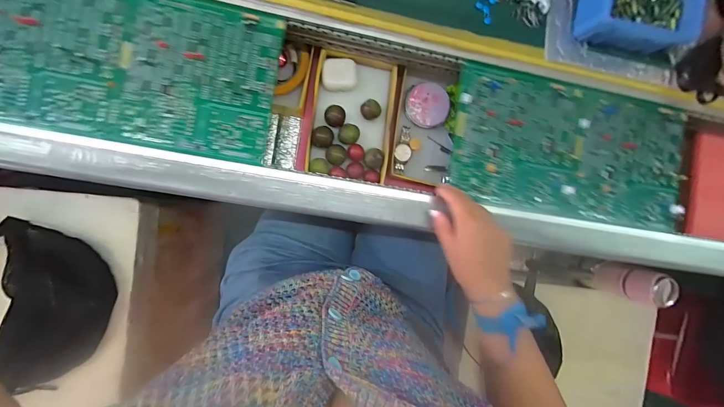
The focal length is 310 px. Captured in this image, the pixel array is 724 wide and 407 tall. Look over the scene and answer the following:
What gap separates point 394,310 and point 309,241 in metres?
0.194

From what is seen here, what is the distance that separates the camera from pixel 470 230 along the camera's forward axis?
0.360 metres

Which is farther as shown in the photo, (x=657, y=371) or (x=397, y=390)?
(x=657, y=371)

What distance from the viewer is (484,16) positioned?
1.378ft

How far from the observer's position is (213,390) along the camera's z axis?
22.5 centimetres

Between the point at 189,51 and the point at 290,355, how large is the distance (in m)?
0.364

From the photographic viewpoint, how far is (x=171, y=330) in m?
0.711

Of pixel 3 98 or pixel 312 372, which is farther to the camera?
pixel 3 98

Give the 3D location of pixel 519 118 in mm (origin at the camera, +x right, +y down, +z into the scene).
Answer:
(220, -119, 439)

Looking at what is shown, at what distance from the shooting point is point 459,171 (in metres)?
0.422

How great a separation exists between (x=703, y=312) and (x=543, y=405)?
75.6 cm

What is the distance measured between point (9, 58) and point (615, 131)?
768mm

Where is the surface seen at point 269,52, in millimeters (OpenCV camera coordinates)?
(-116, -190, 395)

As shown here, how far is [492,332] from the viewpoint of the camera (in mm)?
343

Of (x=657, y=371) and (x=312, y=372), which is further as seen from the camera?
(x=657, y=371)

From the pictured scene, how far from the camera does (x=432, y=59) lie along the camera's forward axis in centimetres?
42.8

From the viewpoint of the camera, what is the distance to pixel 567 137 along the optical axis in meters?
0.445

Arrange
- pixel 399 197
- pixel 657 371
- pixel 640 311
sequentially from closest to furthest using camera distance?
pixel 399 197 → pixel 640 311 → pixel 657 371

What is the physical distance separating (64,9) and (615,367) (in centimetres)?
107.2

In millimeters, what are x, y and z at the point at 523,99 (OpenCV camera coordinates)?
(225, -144, 436)

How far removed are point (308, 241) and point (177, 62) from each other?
311mm

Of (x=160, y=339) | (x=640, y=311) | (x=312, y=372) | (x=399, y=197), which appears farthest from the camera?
(x=160, y=339)

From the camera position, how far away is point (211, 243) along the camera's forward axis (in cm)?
85.6
